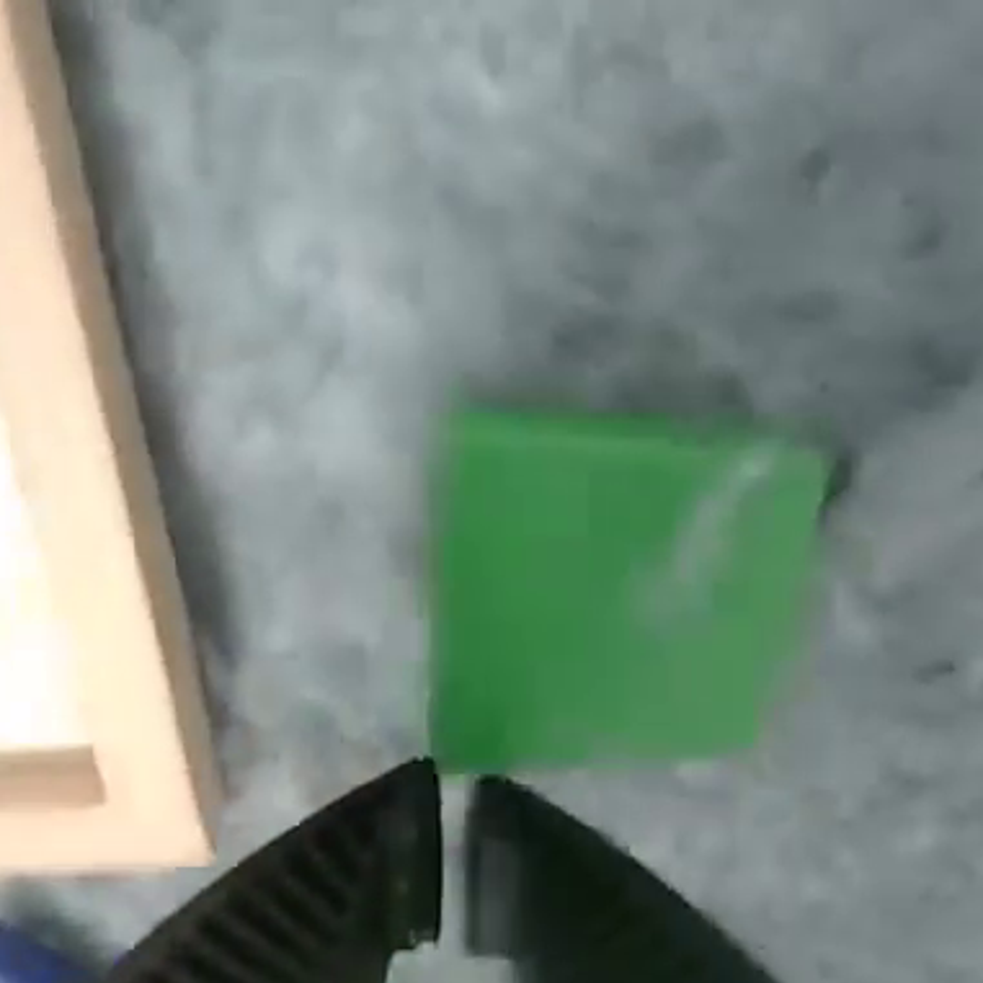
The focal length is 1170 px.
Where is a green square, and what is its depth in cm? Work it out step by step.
Location: (623, 561)
Endpoints: (432, 586), (803, 605)
Size in pixels = √((803 - 432)² + (605 - 586)²) = 371 px
Actual size ≈ 3.9 cm
Distance = focal length × actual size / size in pixels = 1170 × 3.9 / 371 = 12.3 cm
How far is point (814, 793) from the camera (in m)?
0.137
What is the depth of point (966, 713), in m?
0.131
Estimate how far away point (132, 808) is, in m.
0.131
